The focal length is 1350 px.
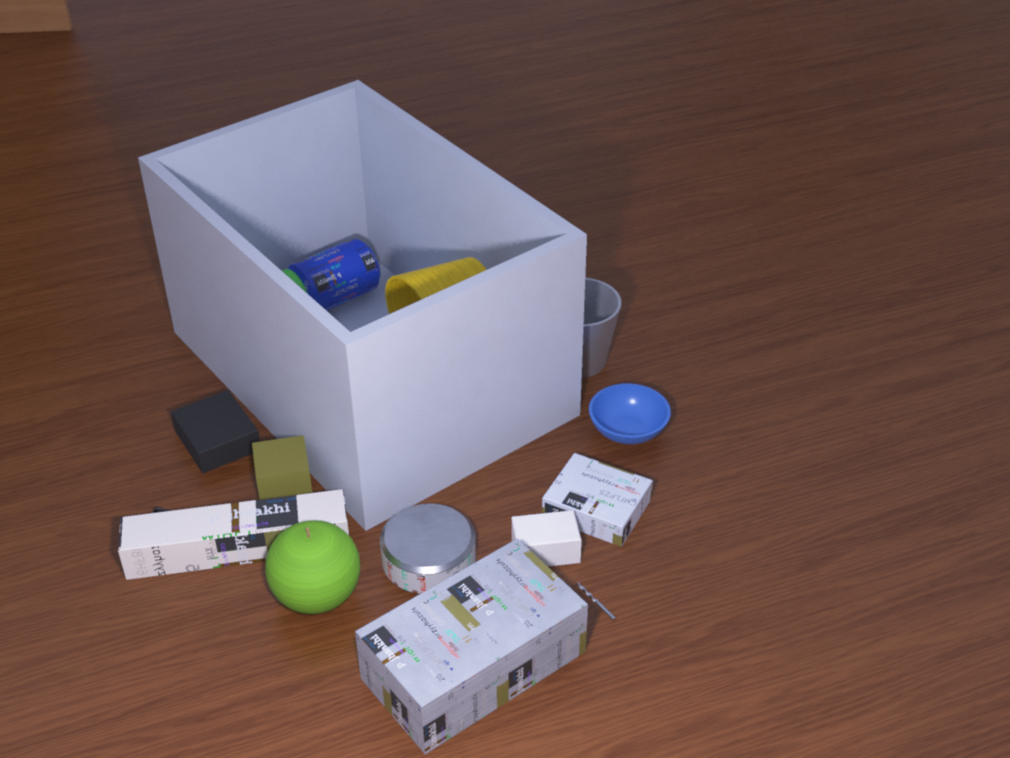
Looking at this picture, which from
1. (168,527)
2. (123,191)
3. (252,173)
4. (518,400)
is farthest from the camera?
(123,191)

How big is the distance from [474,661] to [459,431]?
26.8 centimetres

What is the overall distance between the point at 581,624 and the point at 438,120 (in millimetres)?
925

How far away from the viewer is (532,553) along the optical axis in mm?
1142

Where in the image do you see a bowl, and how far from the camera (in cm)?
(629,413), 136.6 cm

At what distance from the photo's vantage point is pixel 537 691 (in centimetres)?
110.9

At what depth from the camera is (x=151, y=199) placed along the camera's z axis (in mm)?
1358

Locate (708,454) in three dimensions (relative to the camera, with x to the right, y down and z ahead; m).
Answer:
(0.200, 0.074, 1.325)

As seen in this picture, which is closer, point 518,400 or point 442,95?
point 518,400

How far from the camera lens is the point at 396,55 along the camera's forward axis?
198.2 cm

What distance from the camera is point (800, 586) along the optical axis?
1.194m

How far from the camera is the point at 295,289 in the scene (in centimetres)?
116.8

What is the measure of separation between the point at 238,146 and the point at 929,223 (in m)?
0.826

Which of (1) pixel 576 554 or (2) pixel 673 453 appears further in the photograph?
(2) pixel 673 453

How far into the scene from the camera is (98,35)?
2.038 metres

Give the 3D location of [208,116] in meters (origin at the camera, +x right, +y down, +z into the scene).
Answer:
(-0.406, -0.359, 1.846)

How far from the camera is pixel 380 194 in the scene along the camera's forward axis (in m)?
1.501

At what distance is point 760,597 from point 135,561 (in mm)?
552
